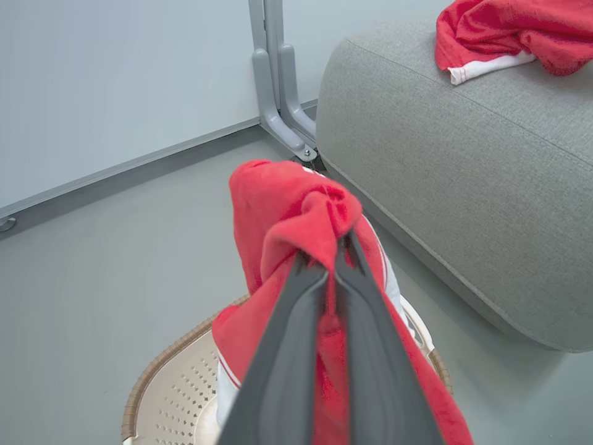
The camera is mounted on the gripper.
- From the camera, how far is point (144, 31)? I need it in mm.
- 568 millimeters
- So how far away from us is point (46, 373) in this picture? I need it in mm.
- 471 millimeters
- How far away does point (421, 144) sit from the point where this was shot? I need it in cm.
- 39.6 centimeters
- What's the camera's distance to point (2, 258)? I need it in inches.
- 24.5 inches
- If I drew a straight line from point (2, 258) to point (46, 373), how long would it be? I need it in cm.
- 30.0 centimeters
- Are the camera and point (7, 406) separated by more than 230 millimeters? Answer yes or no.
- Yes
